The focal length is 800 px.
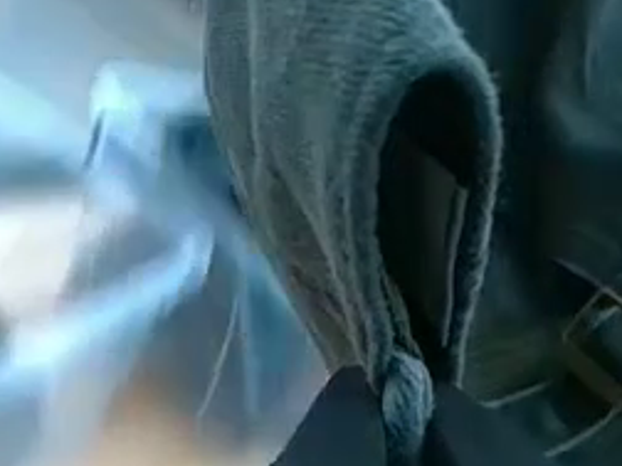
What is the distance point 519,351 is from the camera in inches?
7.15

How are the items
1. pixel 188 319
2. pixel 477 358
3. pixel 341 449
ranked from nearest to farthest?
pixel 341 449, pixel 477 358, pixel 188 319

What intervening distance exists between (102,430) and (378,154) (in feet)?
1.360

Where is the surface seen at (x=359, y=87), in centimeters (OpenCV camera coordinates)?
(0.6, -1.7, 9.6)

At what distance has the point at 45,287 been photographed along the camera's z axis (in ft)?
1.811

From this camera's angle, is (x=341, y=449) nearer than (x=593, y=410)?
Yes

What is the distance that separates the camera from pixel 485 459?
7.7 cm

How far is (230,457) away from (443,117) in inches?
16.90

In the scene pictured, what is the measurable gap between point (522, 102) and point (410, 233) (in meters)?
0.097

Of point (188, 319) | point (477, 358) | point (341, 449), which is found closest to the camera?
point (341, 449)

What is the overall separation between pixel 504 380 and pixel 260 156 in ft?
0.291

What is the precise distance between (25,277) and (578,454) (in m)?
0.452

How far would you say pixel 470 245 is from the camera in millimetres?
98

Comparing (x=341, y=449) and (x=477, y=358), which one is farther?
(x=477, y=358)

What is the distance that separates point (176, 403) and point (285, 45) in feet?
1.411

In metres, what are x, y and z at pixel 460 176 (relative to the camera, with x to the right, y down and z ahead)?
(0.018, -0.007, 0.097)

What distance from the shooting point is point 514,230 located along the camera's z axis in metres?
0.188

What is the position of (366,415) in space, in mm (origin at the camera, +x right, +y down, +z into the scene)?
(6, 20, 88)

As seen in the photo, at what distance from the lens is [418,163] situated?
0.103 meters

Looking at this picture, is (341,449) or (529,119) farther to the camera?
(529,119)

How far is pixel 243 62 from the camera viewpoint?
12.7 cm

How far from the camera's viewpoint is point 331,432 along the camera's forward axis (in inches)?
3.29

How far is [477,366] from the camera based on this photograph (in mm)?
178
